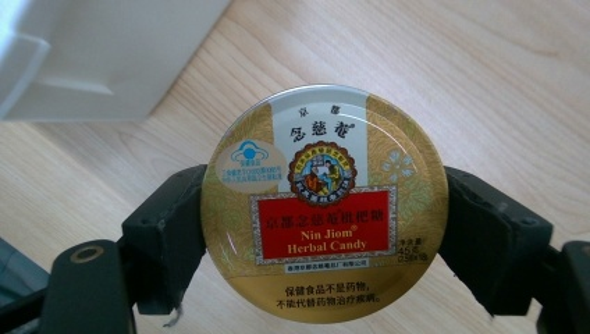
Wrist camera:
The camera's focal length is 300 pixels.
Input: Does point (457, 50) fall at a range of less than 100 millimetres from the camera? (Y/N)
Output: N
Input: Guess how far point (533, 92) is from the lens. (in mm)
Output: 196 millimetres
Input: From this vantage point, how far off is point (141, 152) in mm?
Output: 215 millimetres
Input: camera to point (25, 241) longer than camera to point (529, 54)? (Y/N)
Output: Y
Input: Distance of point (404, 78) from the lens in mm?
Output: 199 millimetres
